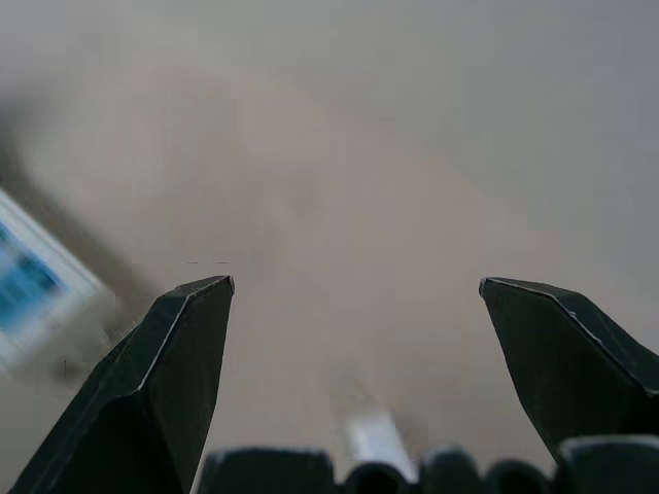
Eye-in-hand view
Is the spot at pixel column 50, row 257 less than 43 cm from the camera?
1: No
2: Yes
2: Yes
Is the spot at pixel column 151, row 286 less than 50 cm from the camera?
1: No
2: Yes
2: Yes
Is the spot at pixel column 199, row 443 less than 4 cm from the camera?
1: Yes
2: No
2: No
Is the spot at pixel column 66, row 209 less than 60 cm from the camera?
1: Yes
2: No
1: Yes
Is the spot at pixel column 610, row 390 less than 10 cm from the camera?
1: Yes
2: No
1: Yes
Is the spot at pixel column 499, row 294 less than 6 cm from the camera?
1: No
2: Yes
1: No
Measure the straight-line distance from the spot at pixel column 199, row 443 to the spot at pixel column 223, row 300.
1: 2.3 cm
2: 3.3 cm
2: 3.3 cm
